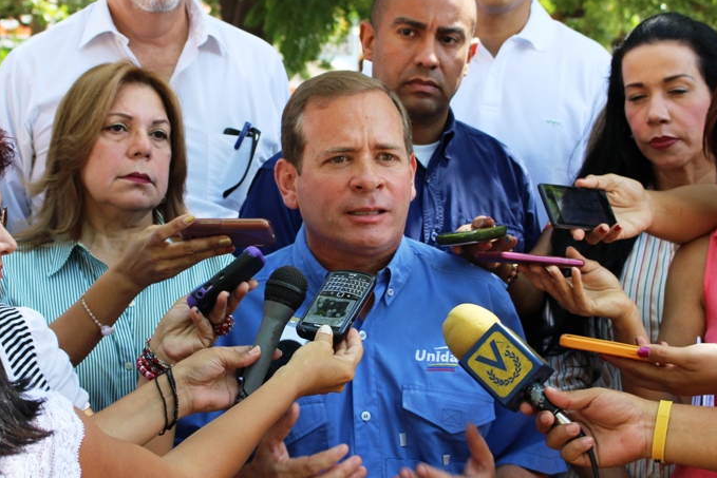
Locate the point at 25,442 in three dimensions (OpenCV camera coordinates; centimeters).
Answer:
(-70, 43, 214)

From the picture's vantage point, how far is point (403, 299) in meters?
3.42

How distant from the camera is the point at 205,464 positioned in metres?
2.59

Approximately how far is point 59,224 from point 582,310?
2.10m

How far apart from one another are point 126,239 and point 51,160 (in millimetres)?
473

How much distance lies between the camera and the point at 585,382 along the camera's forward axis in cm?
384

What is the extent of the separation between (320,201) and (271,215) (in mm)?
744

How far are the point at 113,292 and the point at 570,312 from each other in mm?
1631

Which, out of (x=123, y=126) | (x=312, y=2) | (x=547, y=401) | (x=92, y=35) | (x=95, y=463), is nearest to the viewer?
(x=95, y=463)

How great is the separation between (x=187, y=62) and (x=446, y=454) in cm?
268

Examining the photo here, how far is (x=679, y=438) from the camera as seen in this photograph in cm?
296

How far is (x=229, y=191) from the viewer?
488cm

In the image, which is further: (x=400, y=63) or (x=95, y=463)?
(x=400, y=63)

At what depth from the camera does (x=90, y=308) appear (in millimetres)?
3476

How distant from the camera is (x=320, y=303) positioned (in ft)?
9.68

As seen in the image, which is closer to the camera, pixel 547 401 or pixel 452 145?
pixel 547 401

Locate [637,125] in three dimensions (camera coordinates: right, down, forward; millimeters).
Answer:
(1061, -437, 3961)

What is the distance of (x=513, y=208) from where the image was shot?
4281mm

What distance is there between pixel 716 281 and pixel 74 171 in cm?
246

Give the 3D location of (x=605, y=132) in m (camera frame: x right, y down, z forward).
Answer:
(0.99, -0.43, 4.17)

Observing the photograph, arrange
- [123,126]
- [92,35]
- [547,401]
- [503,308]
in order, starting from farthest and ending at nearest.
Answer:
[92,35], [123,126], [503,308], [547,401]

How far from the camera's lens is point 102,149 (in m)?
4.09

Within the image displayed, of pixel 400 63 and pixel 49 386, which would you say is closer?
pixel 49 386
